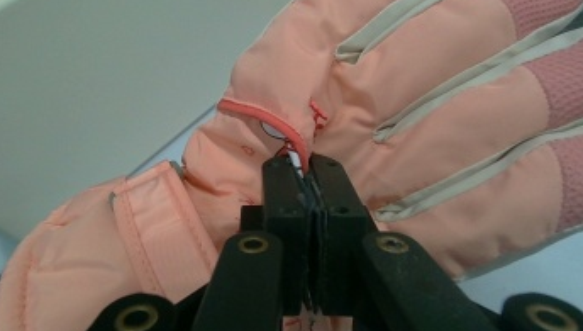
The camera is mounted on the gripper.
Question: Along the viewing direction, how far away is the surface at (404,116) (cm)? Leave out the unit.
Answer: 11.3

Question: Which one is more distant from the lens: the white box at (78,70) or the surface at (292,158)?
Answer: white box at (78,70)

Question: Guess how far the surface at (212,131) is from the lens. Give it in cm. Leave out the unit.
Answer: 12.3

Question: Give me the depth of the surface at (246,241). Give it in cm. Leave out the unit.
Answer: 7.1

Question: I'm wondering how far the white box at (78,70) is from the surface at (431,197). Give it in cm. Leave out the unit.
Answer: 21.0

